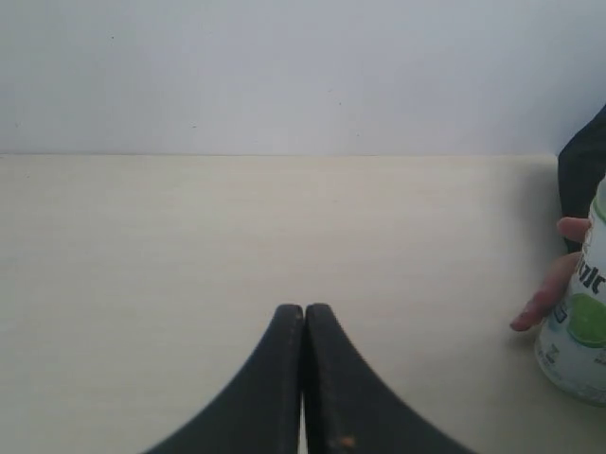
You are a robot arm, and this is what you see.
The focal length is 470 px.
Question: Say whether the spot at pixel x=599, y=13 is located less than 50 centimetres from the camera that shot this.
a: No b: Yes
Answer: a

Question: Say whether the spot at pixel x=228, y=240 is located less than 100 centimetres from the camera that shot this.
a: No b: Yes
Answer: b

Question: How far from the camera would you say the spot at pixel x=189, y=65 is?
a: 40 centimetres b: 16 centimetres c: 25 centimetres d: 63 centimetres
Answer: d

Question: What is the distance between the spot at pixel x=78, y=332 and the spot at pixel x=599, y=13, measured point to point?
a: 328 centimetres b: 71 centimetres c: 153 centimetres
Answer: b

